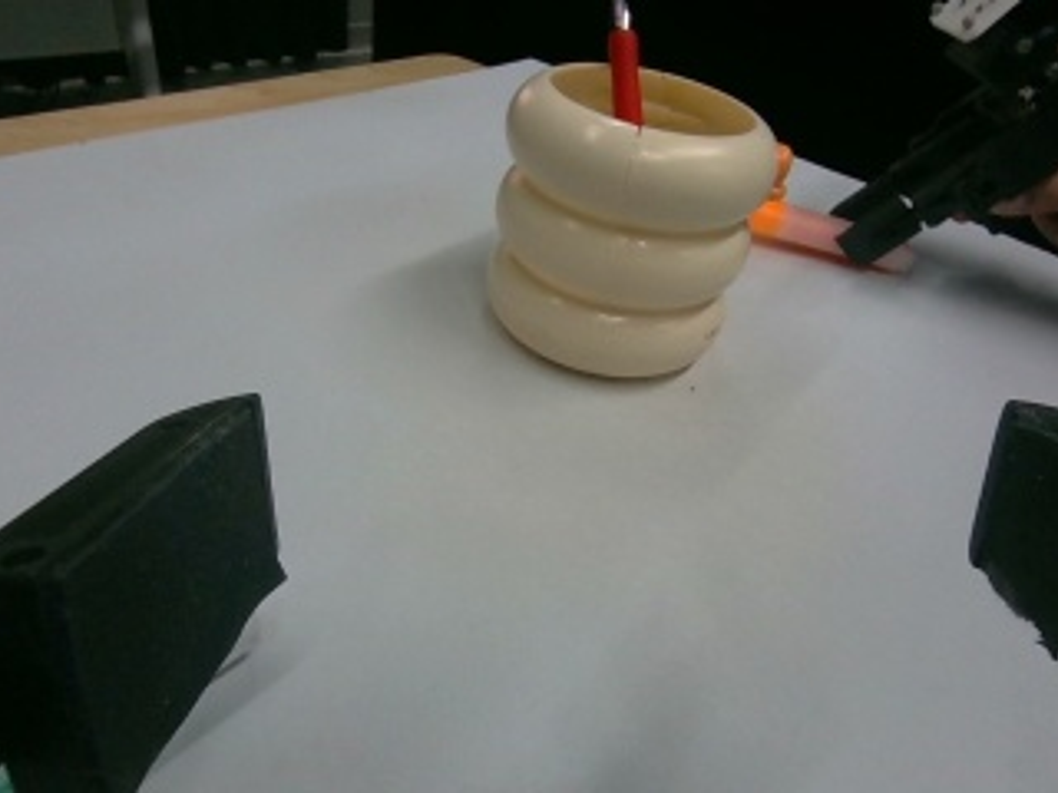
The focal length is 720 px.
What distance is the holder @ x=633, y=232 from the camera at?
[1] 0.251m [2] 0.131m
[1] 0.251m
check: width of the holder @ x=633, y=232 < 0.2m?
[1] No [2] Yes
[2] Yes
